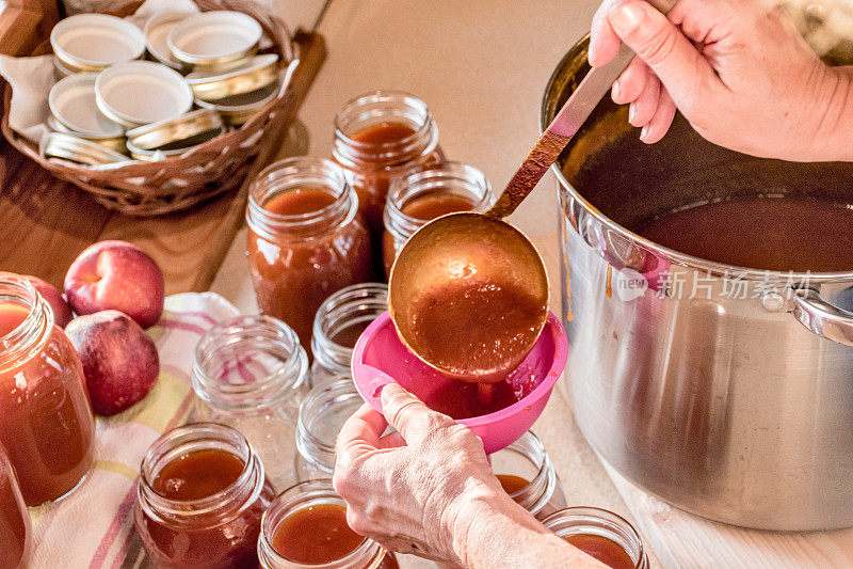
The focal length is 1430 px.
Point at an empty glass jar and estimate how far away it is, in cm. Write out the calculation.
Pixel: (254, 386)
Endpoints: (232, 320), (286, 487)
Size in the image = sqrt((286 - 232)**2 + (487 - 320)**2) = 176 px
Actual size ~ 11.6 cm
Distance from the camera = focal length * actual size / size in the image = 1430 * 11.6 / 176 = 94.2 cm
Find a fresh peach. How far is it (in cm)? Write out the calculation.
Pixel: (114, 360)
Endpoints: (96, 313), (131, 405)
Size in the image = sqrt((131 - 96)**2 + (405 - 313)**2) = 98 px
Actual size ~ 6.4 cm
Distance from the camera = focal length * actual size / size in the image = 1430 * 6.4 / 98 = 93.4 cm
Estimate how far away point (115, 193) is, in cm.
110.0
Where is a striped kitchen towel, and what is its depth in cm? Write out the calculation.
Pixel: (125, 448)
Endpoints: (63, 568), (210, 293)
Size in the image = sqrt((210 - 63)**2 + (568 - 293)**2) = 312 px
Actual size ~ 19.7 cm
Distance from the camera = focal length * actual size / size in the image = 1430 * 19.7 / 312 = 90.3 cm
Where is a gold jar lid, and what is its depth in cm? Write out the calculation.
Pixel: (175, 145)
Endpoints: (130, 155), (227, 130)
Size in the image = sqrt((227 - 130)**2 + (155 - 130)**2) = 100 px
Actual size ~ 7.8 cm
Distance from the camera = focal length * actual size / size in the image = 1430 * 7.8 / 100 = 111.5 cm
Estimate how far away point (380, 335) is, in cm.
84.9
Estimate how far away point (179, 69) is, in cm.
120.3
